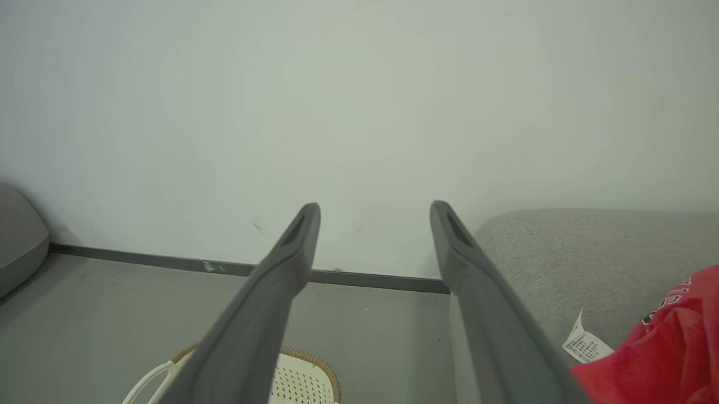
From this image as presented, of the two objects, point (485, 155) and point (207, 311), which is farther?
point (207, 311)

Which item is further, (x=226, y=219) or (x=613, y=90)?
(x=226, y=219)

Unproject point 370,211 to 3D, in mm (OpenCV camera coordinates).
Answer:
(25, 19, 595)

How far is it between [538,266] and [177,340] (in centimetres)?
74.4

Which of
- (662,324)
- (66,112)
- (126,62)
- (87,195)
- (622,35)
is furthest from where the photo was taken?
(87,195)

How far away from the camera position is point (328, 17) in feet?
1.359

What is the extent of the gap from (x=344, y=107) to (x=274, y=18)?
171mm

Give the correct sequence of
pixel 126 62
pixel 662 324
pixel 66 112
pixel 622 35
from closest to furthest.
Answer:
pixel 662 324 < pixel 622 35 < pixel 126 62 < pixel 66 112

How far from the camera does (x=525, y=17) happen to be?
36.4 cm

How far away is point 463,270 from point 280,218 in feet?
2.028

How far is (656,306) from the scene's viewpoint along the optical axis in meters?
0.230

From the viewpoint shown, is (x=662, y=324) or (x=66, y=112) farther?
(x=66, y=112)

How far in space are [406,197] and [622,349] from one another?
1.299 feet

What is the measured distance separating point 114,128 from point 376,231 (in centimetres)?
63.1

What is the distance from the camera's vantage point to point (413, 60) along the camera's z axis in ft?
1.389

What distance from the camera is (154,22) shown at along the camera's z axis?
18.38 inches

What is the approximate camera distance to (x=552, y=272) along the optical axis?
288 mm

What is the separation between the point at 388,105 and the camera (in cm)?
46.8

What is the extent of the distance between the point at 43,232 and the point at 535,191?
4.435 feet

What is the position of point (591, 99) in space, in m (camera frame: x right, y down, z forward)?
(0.341, -0.151, 0.399)

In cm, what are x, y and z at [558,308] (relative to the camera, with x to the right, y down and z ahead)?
(18.4, 9.8, 25.5)

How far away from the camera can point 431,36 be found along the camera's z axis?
40.1 cm

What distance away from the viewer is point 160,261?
84.5cm
